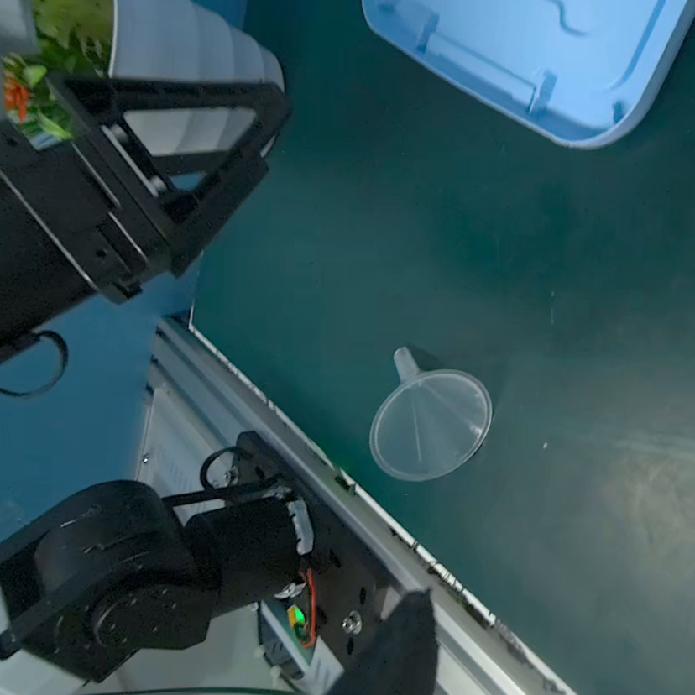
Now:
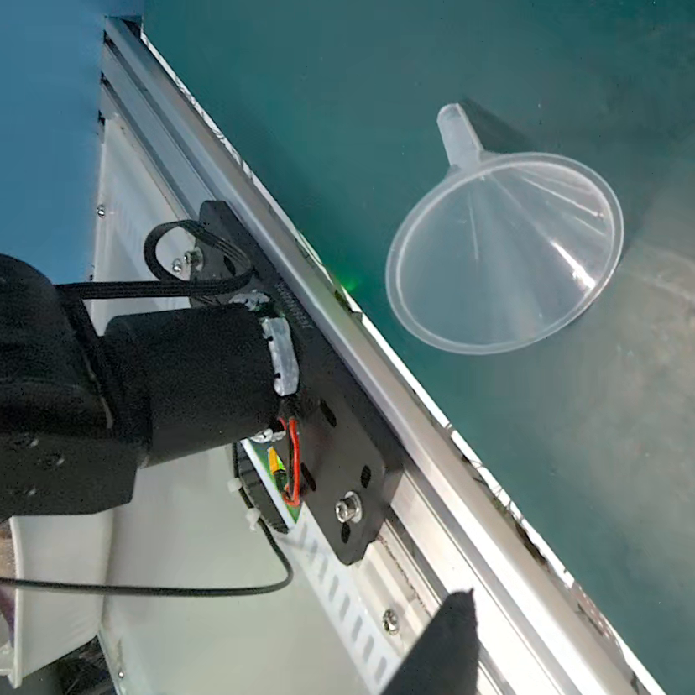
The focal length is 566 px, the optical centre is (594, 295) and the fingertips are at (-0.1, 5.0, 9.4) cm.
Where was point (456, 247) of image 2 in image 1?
[406, 422]
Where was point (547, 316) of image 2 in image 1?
[460, 452]
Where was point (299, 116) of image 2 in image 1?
[309, 365]
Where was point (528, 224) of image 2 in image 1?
[443, 405]
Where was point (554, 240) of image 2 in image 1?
[457, 412]
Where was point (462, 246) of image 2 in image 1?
[409, 422]
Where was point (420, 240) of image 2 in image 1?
[386, 420]
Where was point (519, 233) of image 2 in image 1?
[439, 411]
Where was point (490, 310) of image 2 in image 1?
[429, 455]
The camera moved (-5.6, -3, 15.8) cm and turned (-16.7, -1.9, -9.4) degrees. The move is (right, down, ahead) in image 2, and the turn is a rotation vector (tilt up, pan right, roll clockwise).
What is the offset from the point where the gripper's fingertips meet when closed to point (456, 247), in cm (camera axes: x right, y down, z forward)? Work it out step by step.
Match in image 1: (406, 422)
Lens distortion: small
Corrected for the turn = (406, 422) rotated by (16.7, 1.9, 9.4) degrees = (425, 225)
Shift in x = 425 - 456 = -31 px
Pixels from centre = 425 - 594 = -169 px
Depth = (focal length · move right - pixels from centre · move ahead) / shift = (566 · (-5.6) - (-169) · 15.8) / (-31) = (-3169.6 - (-2670.2)) / (-31) = -499.4 / (-31) = 16.1 cm
Right of the camera = (x - centre x) · depth / focal length = (456 - 594) · 16.1 / 566 = -3.9 cm
Down from the camera = (y - centre y) · depth / focal length = (247 - 295) · 16.1 / 566 = -1.4 cm
From the fingertips = (right, down, depth) - fingertips = (-3.9, -1.4, 16.1) - (-0.1, 5.0, 9.4) = (-3.8, -6.4, 6.7) cm
If I closed now, would that point be between the fingertips? no
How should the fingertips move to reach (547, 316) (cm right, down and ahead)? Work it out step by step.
Match in image 1: (460, 452)
Lens distortion: small
Corrected for the turn = (460, 452) rotated by (16.7, 1.9, 9.4) degrees = (474, 262)
Shift in x = 474 - 547 = -73 px
Pixels from centre = 474 - 594 = -120 px
Depth = (focal length · move right - pixels from centre · move ahead) / shift = (566 · (-5.6) - (-120) · 15.8) / (-73) = (-3169.6 - (-1896)) / (-73) = -1273.6 / (-73) = 17.4 cm
Right of the camera = (x - centre x) · depth / focal length = (547 - 594) · 17.4 / 566 = -1.4 cm
Down from the camera = (y - centre y) · depth / focal length = (316 - 295) · 17.4 / 566 = 0.6 cm
From the fingertips = (right, down, depth) - fingertips = (-1.4, 0.6, 17.4) - (-0.1, 5.0, 9.4) = (-1.3, -4.4, 8.0) cm
If I closed now, would that point be between the fingertips? no
